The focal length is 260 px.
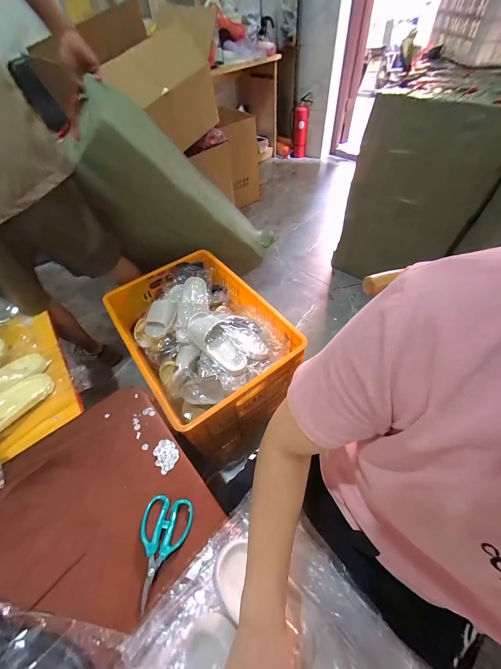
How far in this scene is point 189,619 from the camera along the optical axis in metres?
0.376

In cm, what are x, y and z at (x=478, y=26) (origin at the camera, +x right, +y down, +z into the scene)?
(84.5, -114.1, 96.1)

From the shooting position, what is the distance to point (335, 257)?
160.9 cm

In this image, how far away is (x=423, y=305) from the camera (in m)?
0.154

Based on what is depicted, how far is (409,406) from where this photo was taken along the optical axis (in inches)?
6.51

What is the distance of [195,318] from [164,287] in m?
0.314

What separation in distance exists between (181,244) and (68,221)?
45.7 centimetres

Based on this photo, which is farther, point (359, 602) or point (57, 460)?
point (57, 460)

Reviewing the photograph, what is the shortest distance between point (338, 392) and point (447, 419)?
0.251ft

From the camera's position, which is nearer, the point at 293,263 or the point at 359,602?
the point at 359,602

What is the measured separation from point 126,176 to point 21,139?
259 mm

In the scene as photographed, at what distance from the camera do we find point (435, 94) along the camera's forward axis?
2.904ft

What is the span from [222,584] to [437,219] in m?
1.450

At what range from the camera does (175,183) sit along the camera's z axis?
934 mm

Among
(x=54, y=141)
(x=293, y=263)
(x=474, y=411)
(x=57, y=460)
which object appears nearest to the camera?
(x=474, y=411)

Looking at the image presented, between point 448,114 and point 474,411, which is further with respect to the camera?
point 448,114

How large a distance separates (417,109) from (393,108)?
3.07 inches

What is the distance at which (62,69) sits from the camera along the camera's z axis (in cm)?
75.0

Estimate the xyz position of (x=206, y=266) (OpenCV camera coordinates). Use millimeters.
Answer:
(-189, -292, 1119)

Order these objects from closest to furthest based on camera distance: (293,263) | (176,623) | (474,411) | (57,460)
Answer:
(474,411) < (176,623) < (57,460) < (293,263)

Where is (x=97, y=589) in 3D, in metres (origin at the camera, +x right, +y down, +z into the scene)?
(-0.242, 0.403, 0.409)

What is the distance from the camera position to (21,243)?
773 millimetres

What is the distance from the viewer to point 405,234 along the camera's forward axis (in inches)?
49.32
